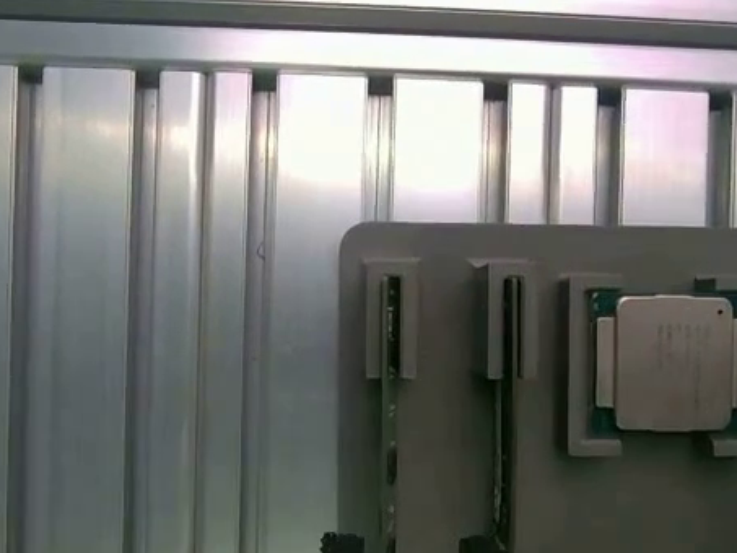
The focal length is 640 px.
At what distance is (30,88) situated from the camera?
8.90 inches

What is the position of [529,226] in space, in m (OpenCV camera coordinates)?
(0.054, -0.016, 0.216)

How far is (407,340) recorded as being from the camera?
0.621 ft

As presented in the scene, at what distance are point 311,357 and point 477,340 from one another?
0.06 metres

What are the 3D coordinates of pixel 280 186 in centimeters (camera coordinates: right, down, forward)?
(-3.0, -3.0, 22.1)

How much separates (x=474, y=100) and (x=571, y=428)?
0.380 ft

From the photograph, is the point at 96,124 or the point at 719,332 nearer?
the point at 719,332

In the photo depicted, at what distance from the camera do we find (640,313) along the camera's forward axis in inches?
7.85

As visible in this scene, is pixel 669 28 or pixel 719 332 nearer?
pixel 719 332

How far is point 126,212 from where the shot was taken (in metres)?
0.22

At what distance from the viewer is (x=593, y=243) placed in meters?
0.21

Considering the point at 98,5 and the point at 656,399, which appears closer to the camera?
the point at 656,399

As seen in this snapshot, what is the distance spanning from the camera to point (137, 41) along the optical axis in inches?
8.86

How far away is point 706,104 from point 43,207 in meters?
0.23

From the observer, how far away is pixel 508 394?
0.20 meters

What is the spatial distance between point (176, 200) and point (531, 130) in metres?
0.12

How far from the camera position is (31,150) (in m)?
0.22
